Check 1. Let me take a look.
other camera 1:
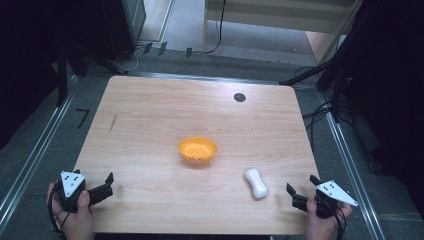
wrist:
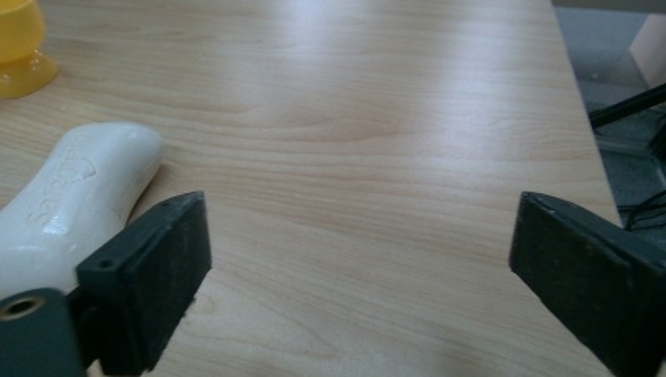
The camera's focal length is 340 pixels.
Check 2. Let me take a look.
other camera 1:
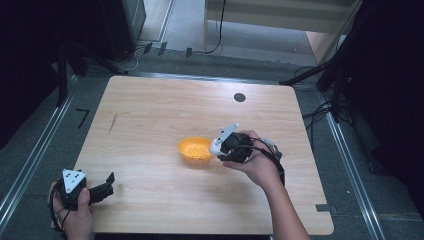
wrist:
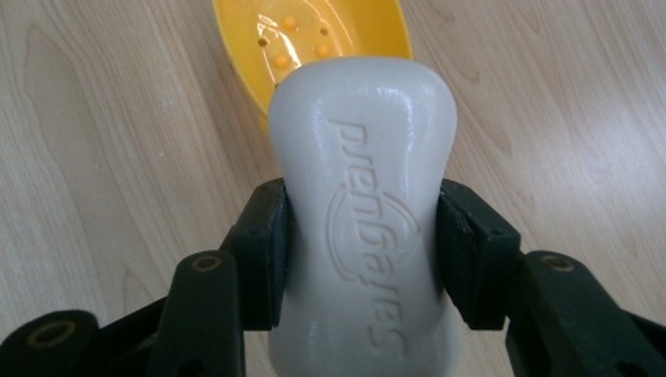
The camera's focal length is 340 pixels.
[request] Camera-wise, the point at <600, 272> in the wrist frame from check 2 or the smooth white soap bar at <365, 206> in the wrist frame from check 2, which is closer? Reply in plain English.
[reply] The smooth white soap bar at <365, 206> in the wrist frame from check 2 is closer.
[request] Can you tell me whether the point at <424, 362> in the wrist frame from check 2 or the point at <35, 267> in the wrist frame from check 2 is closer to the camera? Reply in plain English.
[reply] Closer: the point at <424, 362> in the wrist frame from check 2
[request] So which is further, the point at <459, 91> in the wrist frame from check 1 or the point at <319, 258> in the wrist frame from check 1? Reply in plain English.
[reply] That's the point at <459, 91> in the wrist frame from check 1.
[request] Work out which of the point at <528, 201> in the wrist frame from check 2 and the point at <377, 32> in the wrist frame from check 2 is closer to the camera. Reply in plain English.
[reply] That's the point at <377, 32> in the wrist frame from check 2.
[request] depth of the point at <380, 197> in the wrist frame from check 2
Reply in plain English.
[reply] Roughly 6.8 centimeters from the viewpoint.
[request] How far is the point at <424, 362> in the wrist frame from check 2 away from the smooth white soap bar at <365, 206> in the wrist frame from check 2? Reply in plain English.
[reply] ~3.3 centimeters
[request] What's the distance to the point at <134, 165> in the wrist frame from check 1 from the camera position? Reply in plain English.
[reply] Looks like 15.4 centimeters.
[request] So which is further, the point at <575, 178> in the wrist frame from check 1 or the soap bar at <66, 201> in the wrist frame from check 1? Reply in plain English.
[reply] The point at <575, 178> in the wrist frame from check 1 is the farther one.
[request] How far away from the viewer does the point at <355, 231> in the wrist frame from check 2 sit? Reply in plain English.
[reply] Looks like 6.8 centimeters.
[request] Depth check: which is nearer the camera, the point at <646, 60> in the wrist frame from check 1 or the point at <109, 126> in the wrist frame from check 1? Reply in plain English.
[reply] Looks like the point at <109, 126> in the wrist frame from check 1.
